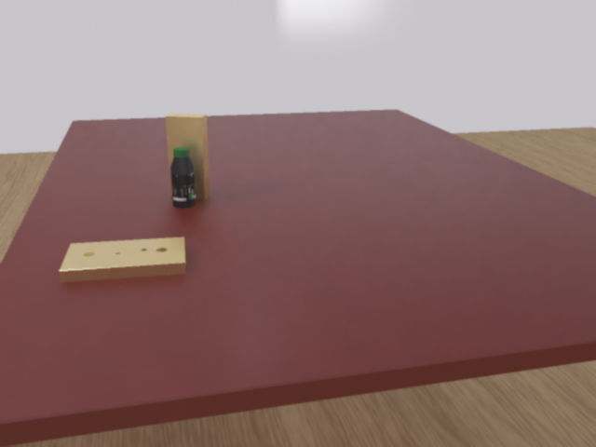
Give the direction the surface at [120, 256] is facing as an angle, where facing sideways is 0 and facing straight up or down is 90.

90 degrees

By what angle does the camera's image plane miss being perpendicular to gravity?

70 degrees

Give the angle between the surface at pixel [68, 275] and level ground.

88 degrees

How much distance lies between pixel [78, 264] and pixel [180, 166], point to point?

0.327 m

